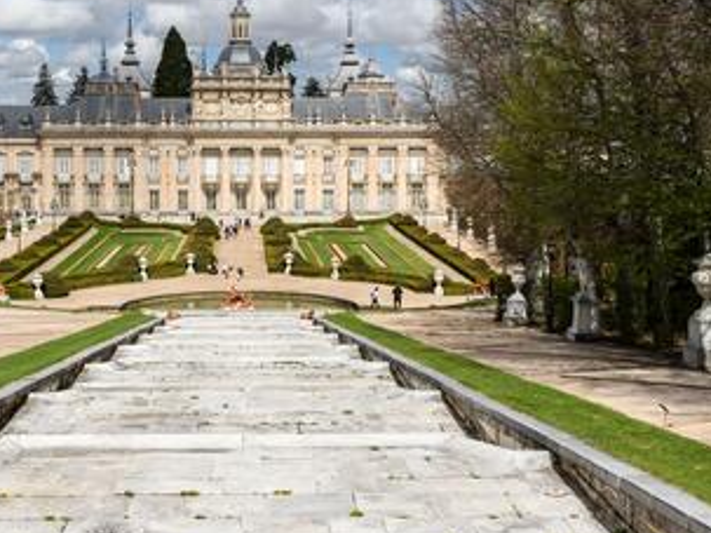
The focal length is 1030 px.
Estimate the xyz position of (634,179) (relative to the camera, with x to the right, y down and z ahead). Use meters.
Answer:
(4.85, -1.58, 18.85)

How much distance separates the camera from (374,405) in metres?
12.4

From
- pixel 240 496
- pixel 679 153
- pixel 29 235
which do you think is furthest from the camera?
pixel 29 235

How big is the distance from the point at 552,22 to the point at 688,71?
19.4 ft

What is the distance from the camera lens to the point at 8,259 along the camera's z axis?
5197 centimetres

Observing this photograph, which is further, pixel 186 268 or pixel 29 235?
pixel 29 235

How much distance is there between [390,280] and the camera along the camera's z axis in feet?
154

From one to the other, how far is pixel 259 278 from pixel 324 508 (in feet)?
138

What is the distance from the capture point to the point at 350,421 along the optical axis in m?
11.2

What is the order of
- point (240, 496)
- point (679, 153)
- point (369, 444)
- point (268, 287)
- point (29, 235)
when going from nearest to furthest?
point (240, 496), point (369, 444), point (679, 153), point (268, 287), point (29, 235)

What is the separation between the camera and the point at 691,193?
61.8 ft

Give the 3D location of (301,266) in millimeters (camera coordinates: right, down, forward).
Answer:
(-2871, -44, 53097)

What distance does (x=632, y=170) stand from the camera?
1914 cm

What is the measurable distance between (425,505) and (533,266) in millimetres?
23870

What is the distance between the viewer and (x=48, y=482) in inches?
323

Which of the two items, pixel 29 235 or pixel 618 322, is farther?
pixel 29 235

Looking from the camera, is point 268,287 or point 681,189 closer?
point 681,189

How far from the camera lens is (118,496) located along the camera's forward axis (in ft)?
25.7

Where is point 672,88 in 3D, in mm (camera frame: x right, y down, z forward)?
(5459, -3157, 18620)

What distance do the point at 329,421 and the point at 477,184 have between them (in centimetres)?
2222

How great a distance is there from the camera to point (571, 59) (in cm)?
1994

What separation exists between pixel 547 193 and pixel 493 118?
8.77m

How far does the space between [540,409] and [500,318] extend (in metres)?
18.2
